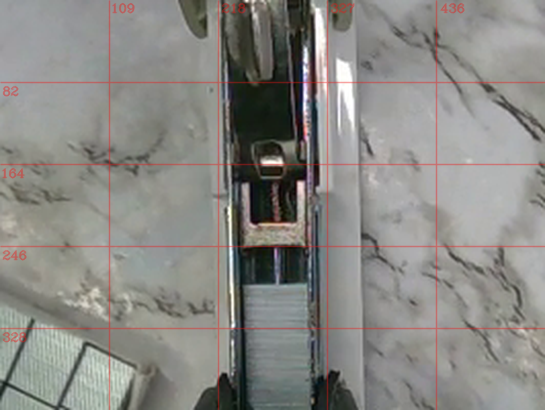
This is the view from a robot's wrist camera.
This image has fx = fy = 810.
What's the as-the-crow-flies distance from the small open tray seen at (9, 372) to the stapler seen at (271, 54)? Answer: 9.2 centimetres.
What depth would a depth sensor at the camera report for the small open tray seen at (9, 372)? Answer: 17.4 centimetres.
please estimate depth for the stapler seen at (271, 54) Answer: 13.2 centimetres.
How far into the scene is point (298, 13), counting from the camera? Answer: 13.6 centimetres.
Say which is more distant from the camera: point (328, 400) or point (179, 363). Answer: Point (179, 363).
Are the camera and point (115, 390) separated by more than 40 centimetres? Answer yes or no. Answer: No.
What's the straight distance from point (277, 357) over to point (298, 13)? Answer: 5.8 centimetres.
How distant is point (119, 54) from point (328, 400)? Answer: 9.3 centimetres.
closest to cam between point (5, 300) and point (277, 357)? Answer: Point (277, 357).
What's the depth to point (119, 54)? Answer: 18.3 centimetres.
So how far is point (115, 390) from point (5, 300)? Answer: 3.2 centimetres.
